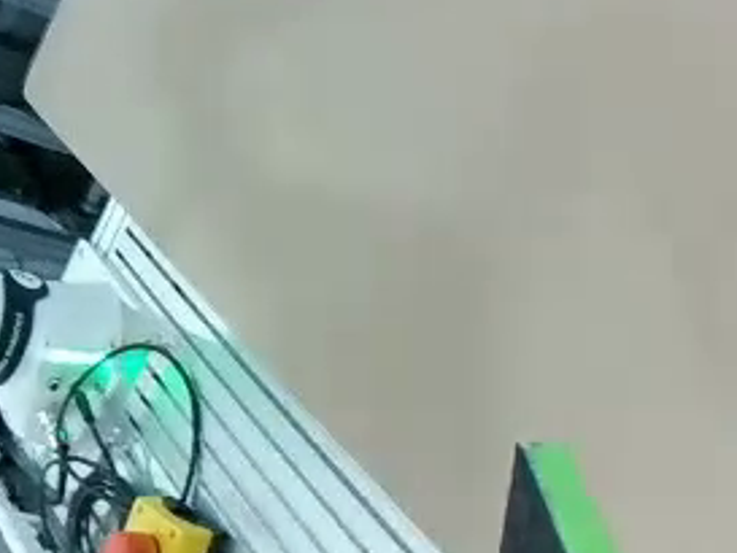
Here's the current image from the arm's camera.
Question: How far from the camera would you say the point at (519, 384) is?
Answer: That's 53.0 cm.

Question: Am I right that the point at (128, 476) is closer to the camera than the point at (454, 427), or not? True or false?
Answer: False

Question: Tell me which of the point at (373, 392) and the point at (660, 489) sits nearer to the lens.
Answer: The point at (660, 489) is closer to the camera.

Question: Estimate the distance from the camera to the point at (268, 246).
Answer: 70.2 cm, roughly.

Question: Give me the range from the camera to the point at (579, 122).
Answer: About 53.7 cm.

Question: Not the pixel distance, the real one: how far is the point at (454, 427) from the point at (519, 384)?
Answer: Just about 4.9 cm.

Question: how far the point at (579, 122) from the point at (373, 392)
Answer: They're about 20.5 cm apart.

